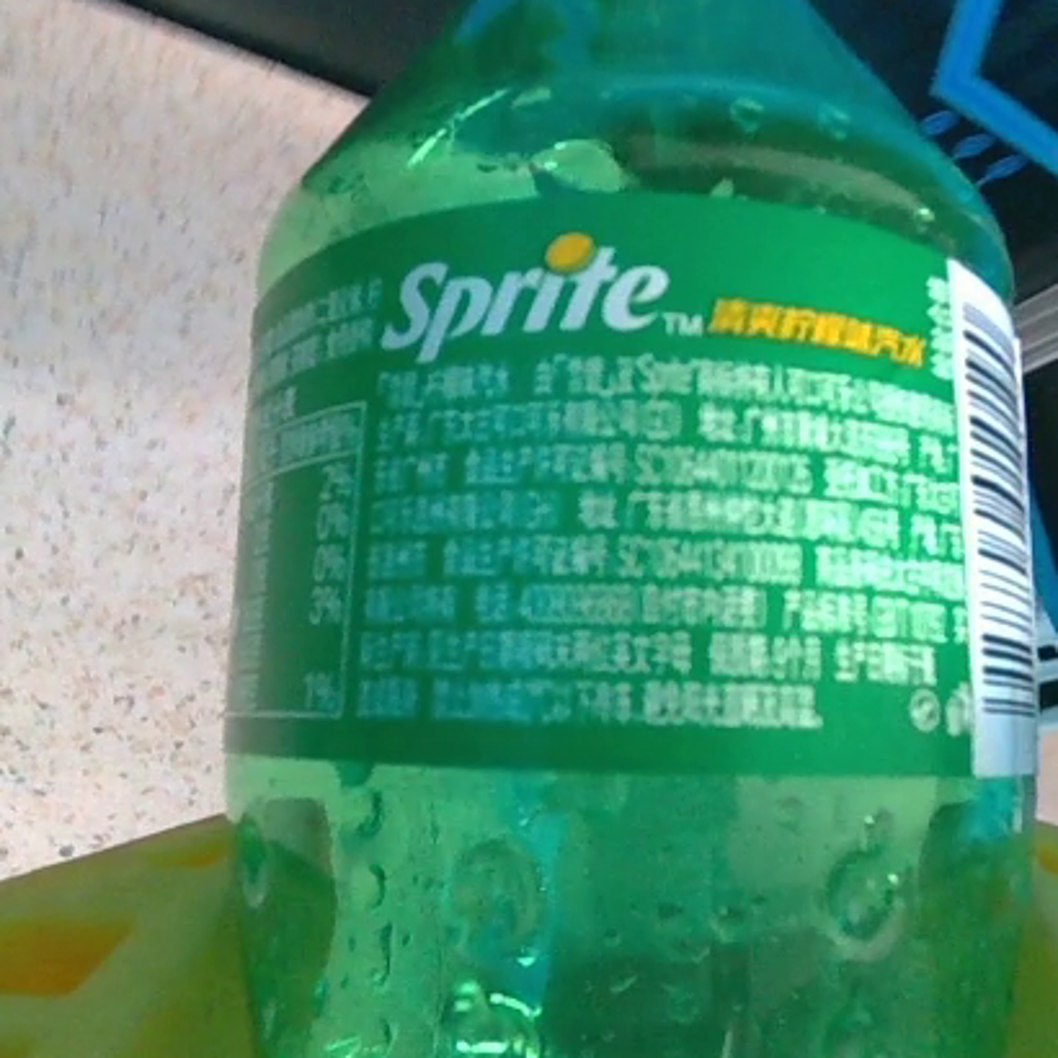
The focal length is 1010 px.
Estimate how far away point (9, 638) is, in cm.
28.2
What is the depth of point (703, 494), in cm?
6.3
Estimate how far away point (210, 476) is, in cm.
33.8
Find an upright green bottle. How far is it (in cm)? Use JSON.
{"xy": [620, 519], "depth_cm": 6.3}
